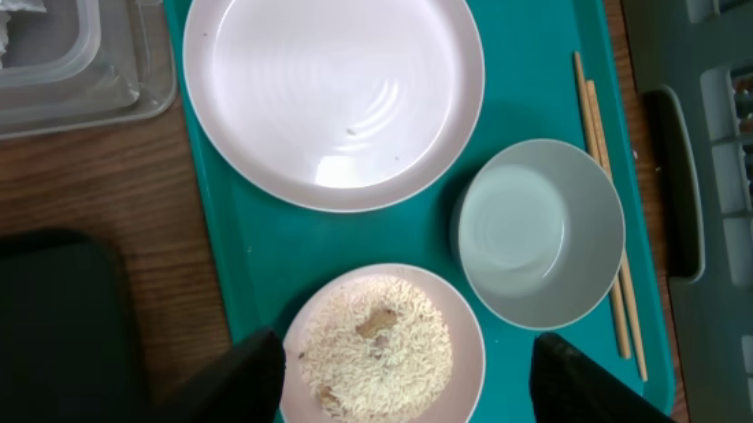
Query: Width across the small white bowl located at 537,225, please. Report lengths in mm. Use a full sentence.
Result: To grasp the small white bowl located at 537,225, the gripper must open about 115 millimeters.
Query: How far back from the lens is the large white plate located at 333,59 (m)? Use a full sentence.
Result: The large white plate located at 333,59 lies at roughly 0.291 meters from the camera.
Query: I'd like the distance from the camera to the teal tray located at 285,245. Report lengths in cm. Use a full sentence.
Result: From the viewpoint of this photo, the teal tray located at 285,245 is 28.1 centimeters away.
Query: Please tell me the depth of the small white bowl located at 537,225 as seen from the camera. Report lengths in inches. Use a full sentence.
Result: The small white bowl located at 537,225 appears at a camera distance of 12.9 inches.
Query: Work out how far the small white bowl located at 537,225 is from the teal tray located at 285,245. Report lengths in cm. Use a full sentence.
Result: In the real scene, the small white bowl located at 537,225 and the teal tray located at 285,245 are separated by 17.8 centimeters, point to point.
